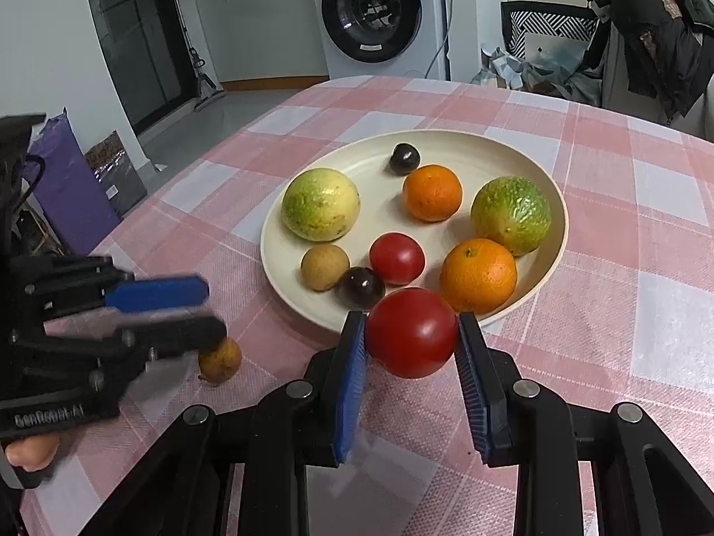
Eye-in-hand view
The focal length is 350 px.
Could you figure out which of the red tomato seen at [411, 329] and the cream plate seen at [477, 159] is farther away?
cream plate
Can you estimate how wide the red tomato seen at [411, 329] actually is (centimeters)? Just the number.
3.0
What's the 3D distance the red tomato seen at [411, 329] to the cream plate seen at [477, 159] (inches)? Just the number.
7.7
